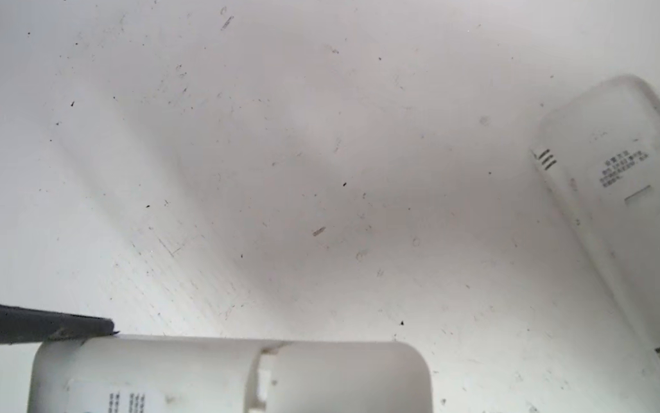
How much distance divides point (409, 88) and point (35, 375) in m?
0.199

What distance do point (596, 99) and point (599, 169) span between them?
0.032m

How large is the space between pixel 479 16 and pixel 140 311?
26.0 centimetres

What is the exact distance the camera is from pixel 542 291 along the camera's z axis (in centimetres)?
18.9

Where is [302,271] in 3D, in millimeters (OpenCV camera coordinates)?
(-13, 34, 243)

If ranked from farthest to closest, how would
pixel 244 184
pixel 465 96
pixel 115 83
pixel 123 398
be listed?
pixel 115 83, pixel 244 184, pixel 465 96, pixel 123 398

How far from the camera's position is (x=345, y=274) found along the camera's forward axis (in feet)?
0.761

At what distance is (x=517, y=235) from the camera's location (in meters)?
0.200

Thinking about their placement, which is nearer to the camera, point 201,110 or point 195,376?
point 195,376

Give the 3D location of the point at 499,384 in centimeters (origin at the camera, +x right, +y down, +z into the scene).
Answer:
(7.9, 7.7, 18.9)

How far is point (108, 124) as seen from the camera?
0.333 m

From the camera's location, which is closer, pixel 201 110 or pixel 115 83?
pixel 201 110

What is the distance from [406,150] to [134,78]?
8.38 inches

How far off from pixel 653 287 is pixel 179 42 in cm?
31.7

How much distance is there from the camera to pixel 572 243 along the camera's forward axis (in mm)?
188

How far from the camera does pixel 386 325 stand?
0.711 ft

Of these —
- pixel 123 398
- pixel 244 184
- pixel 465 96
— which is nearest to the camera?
pixel 123 398

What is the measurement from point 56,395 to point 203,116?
19.2 cm

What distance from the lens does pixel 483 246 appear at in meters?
0.205

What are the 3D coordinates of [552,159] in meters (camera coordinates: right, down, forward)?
(0.102, -0.020, 0.186)

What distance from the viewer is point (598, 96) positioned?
18.4cm

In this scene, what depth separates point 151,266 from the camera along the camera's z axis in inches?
11.32

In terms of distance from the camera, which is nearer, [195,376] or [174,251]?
[195,376]
